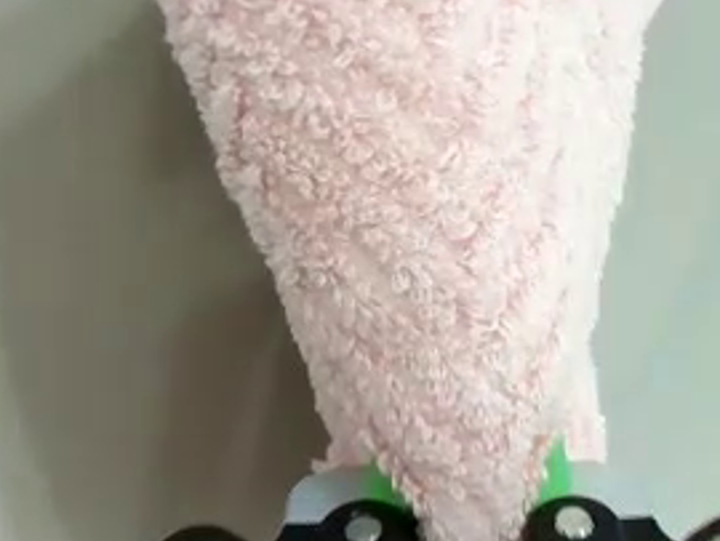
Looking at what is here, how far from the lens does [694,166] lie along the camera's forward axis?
0.442m

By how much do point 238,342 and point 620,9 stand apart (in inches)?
7.05

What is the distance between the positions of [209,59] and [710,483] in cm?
44.9

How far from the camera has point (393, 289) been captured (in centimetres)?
11.0

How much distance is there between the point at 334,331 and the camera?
0.113m

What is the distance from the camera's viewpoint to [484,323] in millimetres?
110

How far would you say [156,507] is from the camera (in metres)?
0.259

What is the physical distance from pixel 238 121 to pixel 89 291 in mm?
144

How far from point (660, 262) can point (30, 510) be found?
300 mm

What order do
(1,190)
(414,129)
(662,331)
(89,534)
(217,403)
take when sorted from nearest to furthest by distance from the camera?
(414,129), (1,190), (89,534), (217,403), (662,331)

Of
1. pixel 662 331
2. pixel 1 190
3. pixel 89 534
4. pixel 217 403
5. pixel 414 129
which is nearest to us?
pixel 414 129

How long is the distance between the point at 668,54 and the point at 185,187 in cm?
26.0

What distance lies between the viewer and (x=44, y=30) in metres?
0.223

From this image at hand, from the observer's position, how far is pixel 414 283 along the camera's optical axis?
0.109 metres

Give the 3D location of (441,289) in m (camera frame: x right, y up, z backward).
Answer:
(0.009, -0.002, -0.109)

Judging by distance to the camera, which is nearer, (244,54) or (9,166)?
(244,54)

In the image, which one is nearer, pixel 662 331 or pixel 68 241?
pixel 68 241

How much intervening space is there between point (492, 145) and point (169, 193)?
0.160m

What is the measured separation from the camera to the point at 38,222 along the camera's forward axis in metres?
0.229

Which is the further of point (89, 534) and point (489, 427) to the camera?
point (89, 534)

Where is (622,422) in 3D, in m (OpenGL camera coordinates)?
(0.115, -0.069, -0.415)

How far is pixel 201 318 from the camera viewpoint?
0.866ft

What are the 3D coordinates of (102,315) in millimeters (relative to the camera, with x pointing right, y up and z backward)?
(-66, -12, -243)
